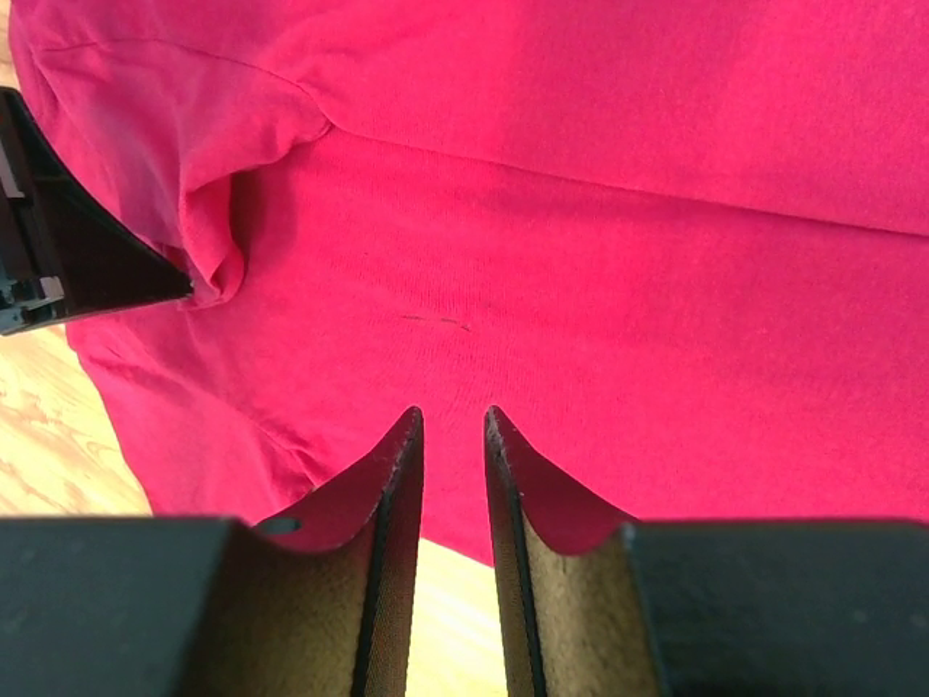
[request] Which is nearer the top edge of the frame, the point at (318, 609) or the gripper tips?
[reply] the gripper tips
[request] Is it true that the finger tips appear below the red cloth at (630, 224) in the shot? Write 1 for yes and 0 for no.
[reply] 1
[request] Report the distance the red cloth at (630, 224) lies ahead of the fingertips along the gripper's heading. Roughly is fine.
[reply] roughly 9 cm
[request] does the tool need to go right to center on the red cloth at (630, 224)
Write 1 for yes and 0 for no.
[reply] 1
